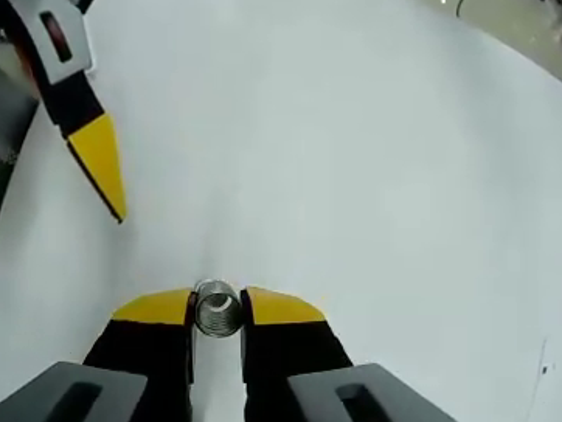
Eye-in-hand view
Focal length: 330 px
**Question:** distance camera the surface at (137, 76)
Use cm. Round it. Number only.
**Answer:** 22

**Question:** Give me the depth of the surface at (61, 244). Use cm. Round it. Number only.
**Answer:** 18

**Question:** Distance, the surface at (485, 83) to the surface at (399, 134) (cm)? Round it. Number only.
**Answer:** 20

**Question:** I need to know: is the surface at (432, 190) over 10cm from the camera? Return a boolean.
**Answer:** True

